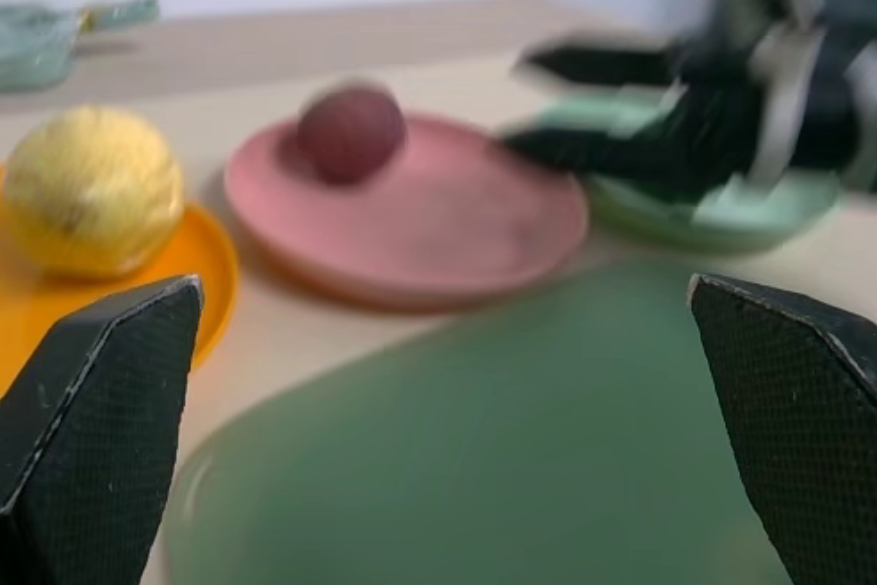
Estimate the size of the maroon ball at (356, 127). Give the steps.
True span: about 5.9 cm
Edges: (313, 162), (394, 98)
Apparent span = sqrt((394 - 313)^2 + (162 - 98)^2) = 103 px
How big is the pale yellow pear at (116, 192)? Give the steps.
True span: about 7.2 cm
Edges: (0, 192), (182, 192)
Apparent span = 182 - 0 = 182 px
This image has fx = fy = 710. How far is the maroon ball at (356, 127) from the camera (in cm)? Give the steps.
Distance = focal length * true span / apparent span = 710 * 5.9 / 103 = 40.7 cm
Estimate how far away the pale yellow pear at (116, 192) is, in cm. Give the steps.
Distance = focal length * true span / apparent span = 710 * 7.2 / 182 = 28.1 cm
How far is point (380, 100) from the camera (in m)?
0.402
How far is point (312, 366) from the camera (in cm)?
28.3
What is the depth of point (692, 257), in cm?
39.1
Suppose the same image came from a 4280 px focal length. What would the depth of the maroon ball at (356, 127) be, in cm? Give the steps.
Distance = focal length * true span / apparent span = 4280 * 5.9 / 103 = 245.2 cm
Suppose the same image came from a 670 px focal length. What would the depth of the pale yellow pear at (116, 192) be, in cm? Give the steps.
Distance = focal length * true span / apparent span = 670 * 7.2 / 182 = 26.5 cm
